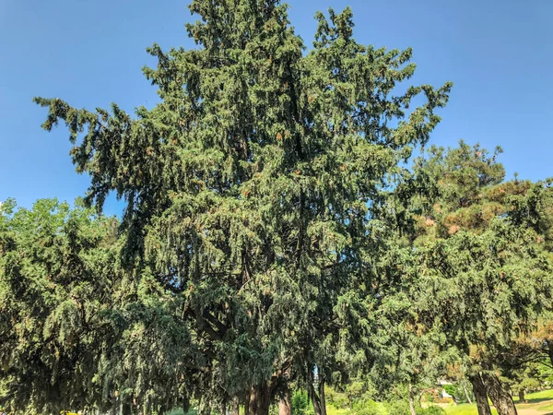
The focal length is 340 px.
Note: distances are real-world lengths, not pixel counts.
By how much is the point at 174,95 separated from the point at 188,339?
8398 millimetres

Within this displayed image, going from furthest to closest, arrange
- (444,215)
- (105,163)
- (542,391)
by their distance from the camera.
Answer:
(542,391)
(444,215)
(105,163)

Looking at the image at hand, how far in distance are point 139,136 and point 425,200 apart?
8277 mm

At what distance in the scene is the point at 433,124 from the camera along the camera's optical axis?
34.7ft

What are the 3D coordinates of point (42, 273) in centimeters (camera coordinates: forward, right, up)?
(741, -517, -146)

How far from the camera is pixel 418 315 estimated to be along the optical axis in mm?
8703

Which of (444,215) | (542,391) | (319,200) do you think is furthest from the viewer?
(542,391)

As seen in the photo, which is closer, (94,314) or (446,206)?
(94,314)

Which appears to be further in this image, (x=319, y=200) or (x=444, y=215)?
(x=444, y=215)

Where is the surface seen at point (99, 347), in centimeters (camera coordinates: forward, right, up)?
(772, -409, -322)

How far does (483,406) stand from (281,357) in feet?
37.9

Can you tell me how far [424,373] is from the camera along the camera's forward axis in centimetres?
866

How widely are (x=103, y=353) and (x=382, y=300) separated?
22.1ft

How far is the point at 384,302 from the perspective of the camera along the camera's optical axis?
8477 millimetres

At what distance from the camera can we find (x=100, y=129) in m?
6.95

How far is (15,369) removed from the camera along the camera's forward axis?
7770 millimetres

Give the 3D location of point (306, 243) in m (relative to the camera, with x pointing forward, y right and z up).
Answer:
(8.52, 0.76, -0.90)

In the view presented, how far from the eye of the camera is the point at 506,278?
27.8 feet

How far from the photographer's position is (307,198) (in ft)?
28.3

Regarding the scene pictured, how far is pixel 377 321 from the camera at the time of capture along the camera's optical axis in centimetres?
814

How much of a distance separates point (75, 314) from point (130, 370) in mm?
1663

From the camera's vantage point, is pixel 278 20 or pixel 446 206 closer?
pixel 278 20

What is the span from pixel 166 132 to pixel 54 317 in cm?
454
